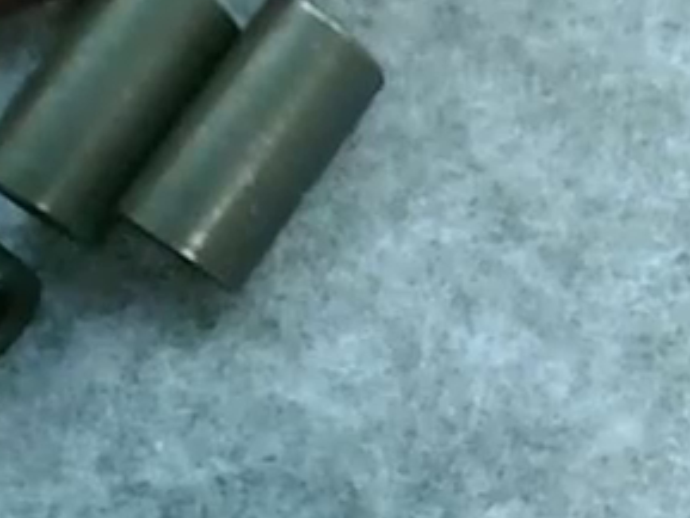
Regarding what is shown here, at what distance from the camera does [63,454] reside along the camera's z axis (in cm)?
14.3

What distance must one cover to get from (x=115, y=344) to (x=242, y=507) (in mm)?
27

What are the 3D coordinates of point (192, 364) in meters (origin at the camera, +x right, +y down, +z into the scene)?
(-0.020, 0.014, 0.144)

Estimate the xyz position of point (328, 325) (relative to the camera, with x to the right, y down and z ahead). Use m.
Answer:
(-0.002, 0.009, 0.144)

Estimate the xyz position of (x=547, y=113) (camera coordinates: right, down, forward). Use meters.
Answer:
(0.028, -0.020, 0.148)

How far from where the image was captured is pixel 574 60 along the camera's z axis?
15.0 cm

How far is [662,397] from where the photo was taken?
0.137 meters

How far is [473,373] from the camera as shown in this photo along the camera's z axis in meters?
0.140

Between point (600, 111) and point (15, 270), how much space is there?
3.06 inches

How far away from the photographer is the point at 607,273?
14.2 cm

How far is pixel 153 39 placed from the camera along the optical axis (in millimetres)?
143

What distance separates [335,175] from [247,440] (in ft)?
0.123

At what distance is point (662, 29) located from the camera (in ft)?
0.492

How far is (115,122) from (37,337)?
0.030 metres

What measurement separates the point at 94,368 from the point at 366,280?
0.121ft

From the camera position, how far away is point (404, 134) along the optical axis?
0.149m

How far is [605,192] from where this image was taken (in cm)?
14.5

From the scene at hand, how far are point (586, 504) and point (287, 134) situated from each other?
6.0 centimetres
